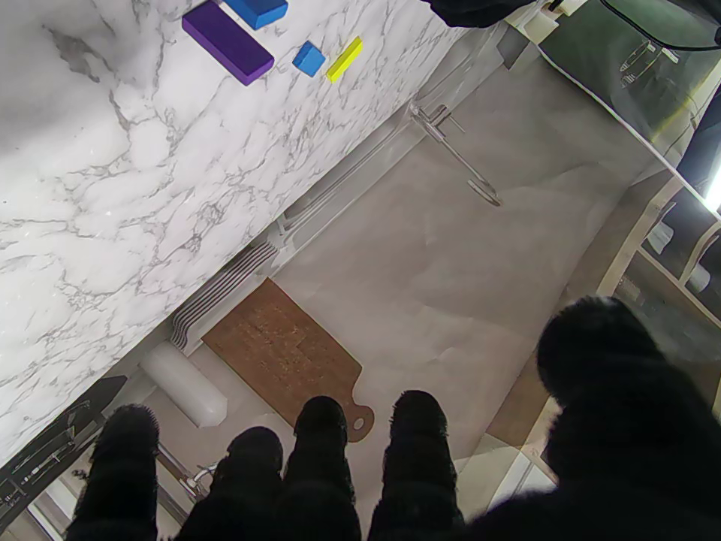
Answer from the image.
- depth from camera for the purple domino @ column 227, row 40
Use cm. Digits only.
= 19.1
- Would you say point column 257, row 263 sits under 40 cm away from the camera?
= No.
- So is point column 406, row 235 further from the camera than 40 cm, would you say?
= Yes.
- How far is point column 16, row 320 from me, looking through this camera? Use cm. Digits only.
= 25.4
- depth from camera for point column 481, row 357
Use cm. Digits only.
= 82.3
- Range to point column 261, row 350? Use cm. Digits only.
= 68.8
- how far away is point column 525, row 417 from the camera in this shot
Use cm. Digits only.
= 79.6
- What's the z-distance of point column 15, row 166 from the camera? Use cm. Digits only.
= 16.3
